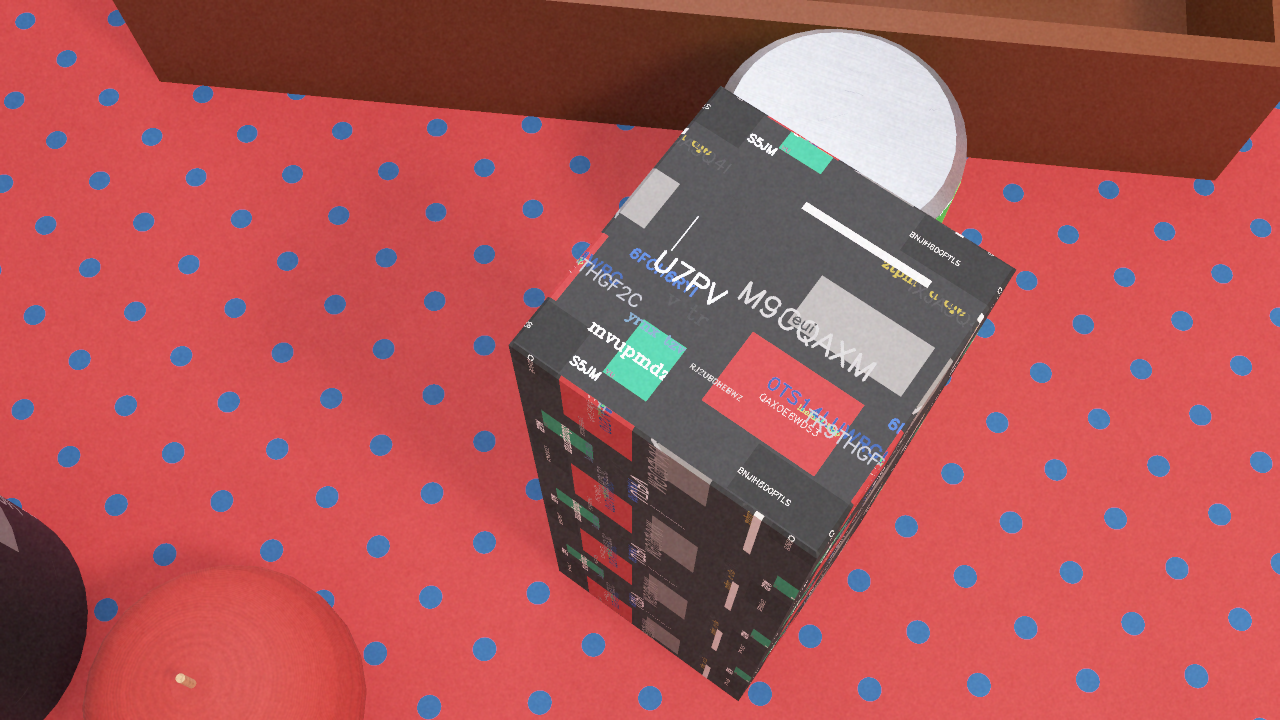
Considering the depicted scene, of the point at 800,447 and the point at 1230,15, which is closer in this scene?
the point at 800,447

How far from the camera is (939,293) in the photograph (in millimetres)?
277

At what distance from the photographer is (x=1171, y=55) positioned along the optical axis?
1.480ft

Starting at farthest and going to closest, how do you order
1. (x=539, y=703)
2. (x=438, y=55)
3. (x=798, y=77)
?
(x=438, y=55)
(x=539, y=703)
(x=798, y=77)

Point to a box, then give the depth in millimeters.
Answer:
(738, 381), 270 millimeters

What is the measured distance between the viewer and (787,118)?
1.318ft

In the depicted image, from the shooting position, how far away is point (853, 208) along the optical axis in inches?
11.18

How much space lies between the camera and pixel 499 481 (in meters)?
0.477

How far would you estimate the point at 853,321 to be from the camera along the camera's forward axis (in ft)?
0.902

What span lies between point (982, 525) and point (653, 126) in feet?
0.622

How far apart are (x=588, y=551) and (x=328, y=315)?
0.154 metres

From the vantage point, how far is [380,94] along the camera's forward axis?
20.65 inches

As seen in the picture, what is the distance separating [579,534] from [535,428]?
0.079 metres

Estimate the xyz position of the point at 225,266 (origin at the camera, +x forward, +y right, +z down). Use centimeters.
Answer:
(50.5, -15.0, -3.4)

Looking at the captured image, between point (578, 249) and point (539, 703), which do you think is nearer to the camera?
point (539, 703)

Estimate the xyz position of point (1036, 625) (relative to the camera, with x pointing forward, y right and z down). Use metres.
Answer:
(0.460, 0.131, 0.088)

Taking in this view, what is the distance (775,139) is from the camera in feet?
0.950

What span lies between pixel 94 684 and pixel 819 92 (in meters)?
0.266
